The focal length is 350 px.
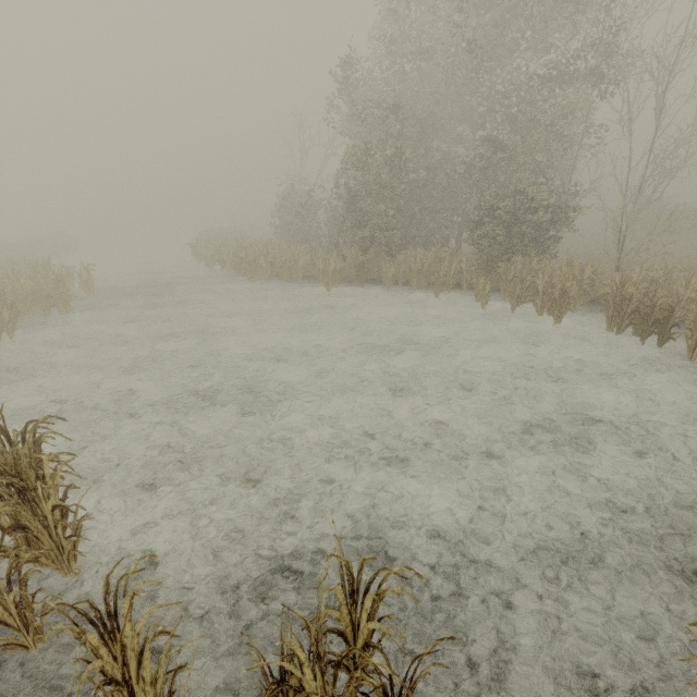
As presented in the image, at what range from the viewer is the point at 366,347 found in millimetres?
10711

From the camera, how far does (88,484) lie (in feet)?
18.7

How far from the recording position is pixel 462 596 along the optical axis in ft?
12.8

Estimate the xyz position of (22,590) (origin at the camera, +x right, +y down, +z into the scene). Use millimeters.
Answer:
(-3097, 2301, 3309)

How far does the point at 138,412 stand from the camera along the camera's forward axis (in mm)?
7707

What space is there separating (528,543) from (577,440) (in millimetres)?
2742

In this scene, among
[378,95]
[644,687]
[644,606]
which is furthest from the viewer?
[378,95]

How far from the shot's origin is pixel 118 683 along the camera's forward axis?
2.70m

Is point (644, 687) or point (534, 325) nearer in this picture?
point (644, 687)

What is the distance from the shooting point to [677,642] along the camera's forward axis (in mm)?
3443

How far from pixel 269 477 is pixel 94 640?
3297mm

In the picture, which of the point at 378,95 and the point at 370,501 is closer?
the point at 370,501

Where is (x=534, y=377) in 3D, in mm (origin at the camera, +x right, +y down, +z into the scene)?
(4566, 710, 8570)

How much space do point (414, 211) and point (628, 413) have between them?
50.8 ft

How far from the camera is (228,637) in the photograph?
3.60 metres

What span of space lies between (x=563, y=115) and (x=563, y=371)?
12.9 metres

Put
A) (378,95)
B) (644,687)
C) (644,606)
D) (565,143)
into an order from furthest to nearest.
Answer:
(378,95) → (565,143) → (644,606) → (644,687)

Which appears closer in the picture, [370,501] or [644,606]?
[644,606]

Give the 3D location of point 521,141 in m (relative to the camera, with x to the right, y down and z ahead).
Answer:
(7.83, -9.41, 15.81)

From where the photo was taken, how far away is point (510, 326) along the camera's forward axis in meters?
11.9

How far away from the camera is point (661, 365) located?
887 cm

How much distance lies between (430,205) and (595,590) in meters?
18.9

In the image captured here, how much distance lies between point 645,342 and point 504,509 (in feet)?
28.3
